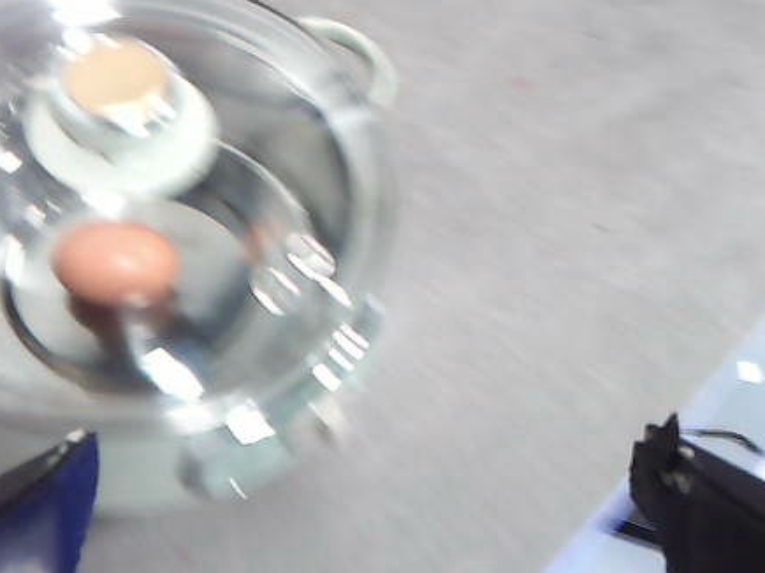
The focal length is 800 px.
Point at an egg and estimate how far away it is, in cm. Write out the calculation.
Location: (113, 262)
Edge pixels: (116, 222), (116, 306)
Span in pixels = 306 - 222 = 84 px
True span ~ 3.5 cm
Distance from the camera = focal length * true span / span in pixels = 800 * 3.5 / 84 = 33.3 cm
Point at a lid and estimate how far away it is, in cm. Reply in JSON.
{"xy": [97, 192], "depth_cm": 31.1}
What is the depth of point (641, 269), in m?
0.554
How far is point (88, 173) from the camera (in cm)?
30.9
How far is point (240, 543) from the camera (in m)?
0.419
